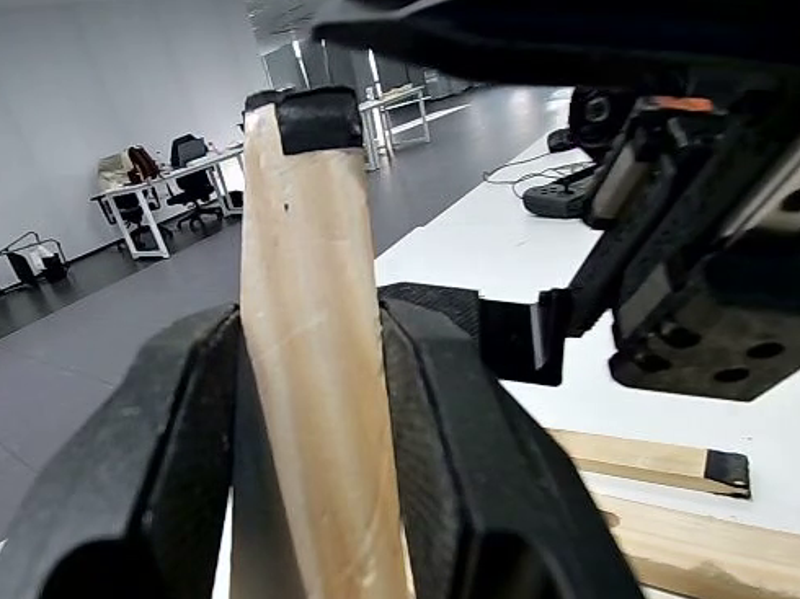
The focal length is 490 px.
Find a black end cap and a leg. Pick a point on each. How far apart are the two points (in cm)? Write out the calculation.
Black end cap: pixel (317, 119), depth ~ 10.1 cm
Leg: pixel (307, 270), depth ~ 9.5 cm
Difference in the image plane ~ 3.1 cm
Depth difference = 10.1 - 9.5 = 0.6 cm
Straight-line distance = sqrt(difference in the image plane**2 + depth difference**2) = sqrt(3.1**2 + 0.6**2) = 3.2 cm
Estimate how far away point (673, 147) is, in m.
0.131
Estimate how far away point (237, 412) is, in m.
0.091
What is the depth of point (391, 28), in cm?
9.6
